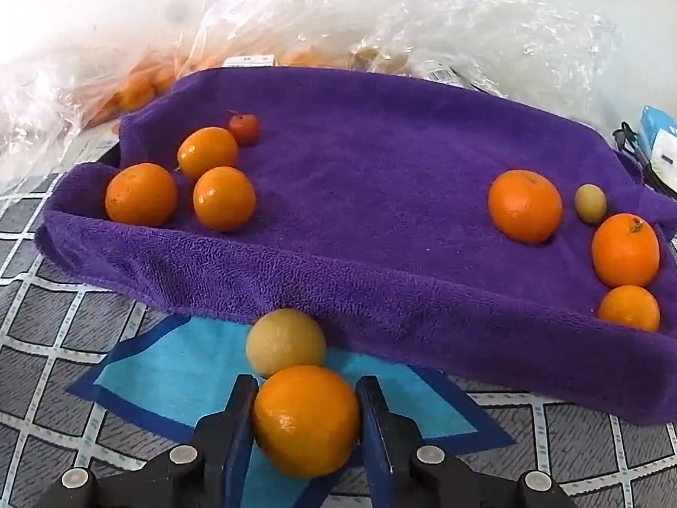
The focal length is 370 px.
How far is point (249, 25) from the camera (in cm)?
28.7
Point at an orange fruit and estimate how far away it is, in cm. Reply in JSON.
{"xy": [524, 204], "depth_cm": 15.2}
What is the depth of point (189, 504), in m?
0.07
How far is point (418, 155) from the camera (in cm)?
21.8
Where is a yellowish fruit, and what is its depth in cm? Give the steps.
Pixel: (285, 337)
Endpoints: (245, 350), (322, 331)
Size in pixels = sqrt((322 - 245)**2 + (350 - 331)**2) = 79 px
Physical size ~ 2.7 cm
Distance = focal length * physical size / size in pixels = 370 * 2.7 / 79 = 12.6 cm
